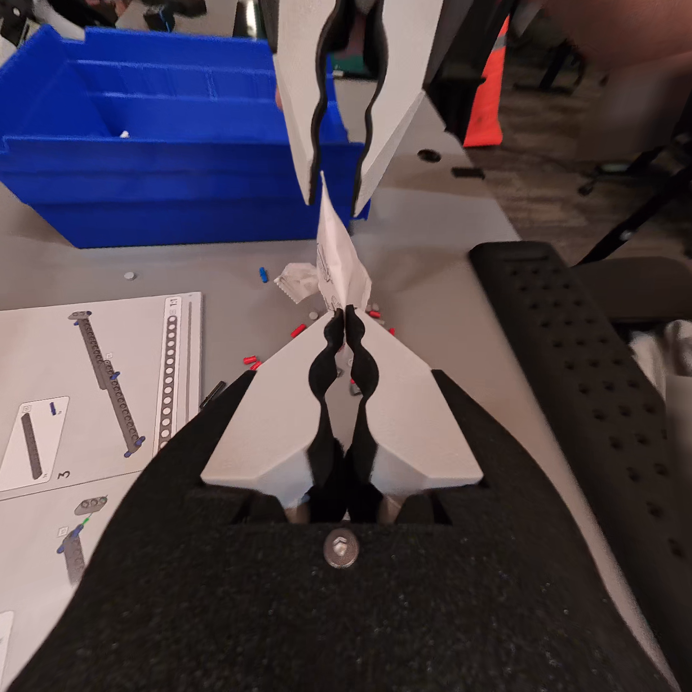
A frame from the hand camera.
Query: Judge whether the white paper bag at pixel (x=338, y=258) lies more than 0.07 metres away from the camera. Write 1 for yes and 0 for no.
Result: 1
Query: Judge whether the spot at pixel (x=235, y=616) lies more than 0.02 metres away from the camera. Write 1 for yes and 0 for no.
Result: 1
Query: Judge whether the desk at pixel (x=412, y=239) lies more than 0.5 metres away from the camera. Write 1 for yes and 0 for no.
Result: 0
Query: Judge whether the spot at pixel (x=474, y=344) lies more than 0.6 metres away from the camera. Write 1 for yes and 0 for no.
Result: 0
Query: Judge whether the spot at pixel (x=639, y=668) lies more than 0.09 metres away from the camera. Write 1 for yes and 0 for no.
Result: 0
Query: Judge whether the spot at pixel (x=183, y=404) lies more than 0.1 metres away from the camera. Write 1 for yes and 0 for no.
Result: 1
